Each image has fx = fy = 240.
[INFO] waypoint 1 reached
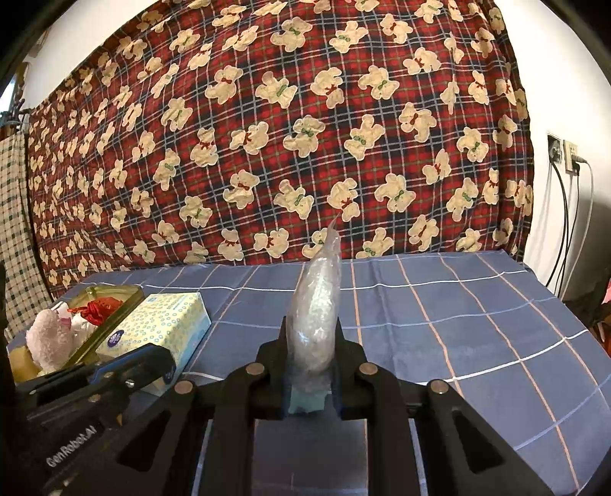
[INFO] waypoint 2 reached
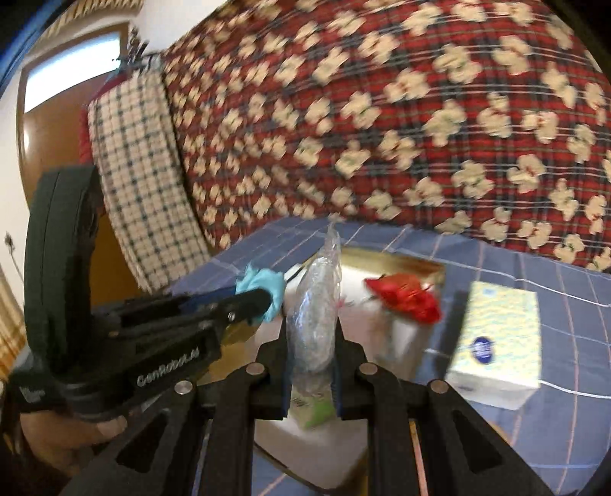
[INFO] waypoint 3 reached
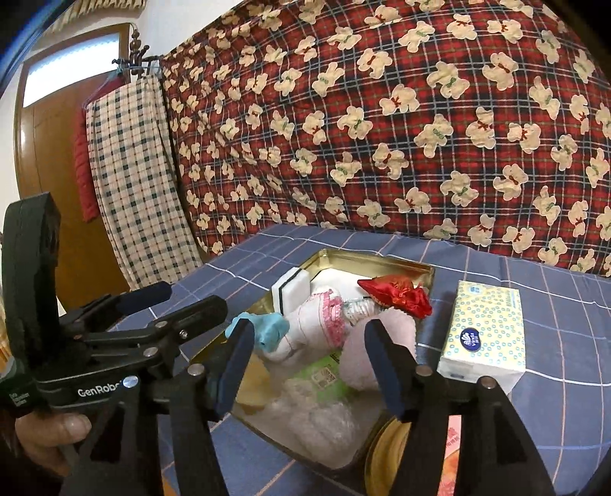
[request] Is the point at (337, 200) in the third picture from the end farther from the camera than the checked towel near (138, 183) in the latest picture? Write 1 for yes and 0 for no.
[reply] 0
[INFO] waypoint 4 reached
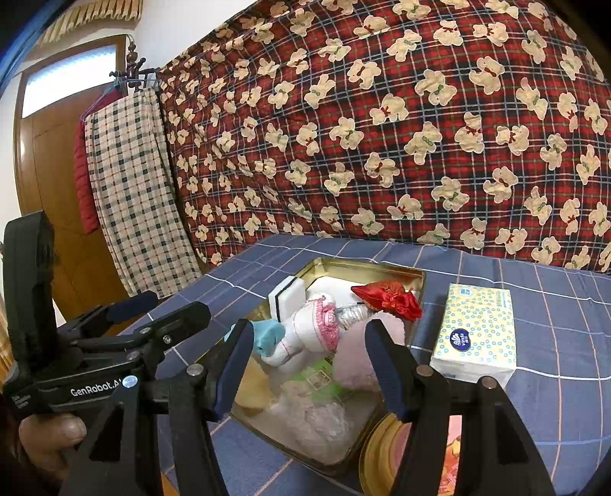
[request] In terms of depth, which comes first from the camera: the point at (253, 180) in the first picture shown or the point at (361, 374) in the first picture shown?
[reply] the point at (361, 374) in the first picture shown
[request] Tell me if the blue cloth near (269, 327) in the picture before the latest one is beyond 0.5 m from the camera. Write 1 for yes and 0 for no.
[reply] 0
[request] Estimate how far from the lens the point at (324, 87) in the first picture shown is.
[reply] 0.313 m
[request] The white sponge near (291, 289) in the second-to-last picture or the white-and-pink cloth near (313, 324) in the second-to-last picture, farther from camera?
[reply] the white sponge
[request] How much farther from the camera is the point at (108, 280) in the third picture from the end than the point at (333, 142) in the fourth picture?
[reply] 0.320 m
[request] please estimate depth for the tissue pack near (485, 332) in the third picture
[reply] 0.173 m
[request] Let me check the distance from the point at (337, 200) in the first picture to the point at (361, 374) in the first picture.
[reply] 0.366 m
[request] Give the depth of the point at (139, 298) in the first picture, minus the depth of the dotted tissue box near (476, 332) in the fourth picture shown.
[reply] 0.103 m
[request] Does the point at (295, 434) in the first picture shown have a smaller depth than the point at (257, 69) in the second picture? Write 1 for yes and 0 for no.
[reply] 1
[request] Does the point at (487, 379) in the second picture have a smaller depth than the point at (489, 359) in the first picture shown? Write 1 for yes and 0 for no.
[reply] 1
